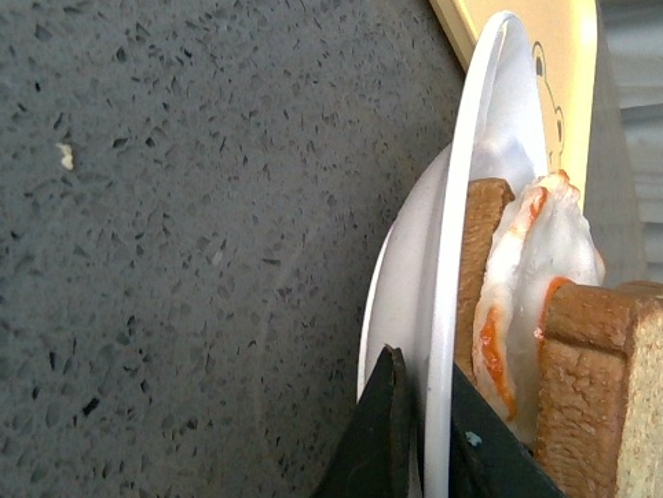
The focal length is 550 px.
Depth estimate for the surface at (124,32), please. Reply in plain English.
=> 0.098 meters.
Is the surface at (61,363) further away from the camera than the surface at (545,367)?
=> nope
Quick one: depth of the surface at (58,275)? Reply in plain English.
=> The camera is 0.088 meters from the surface at (58,275).
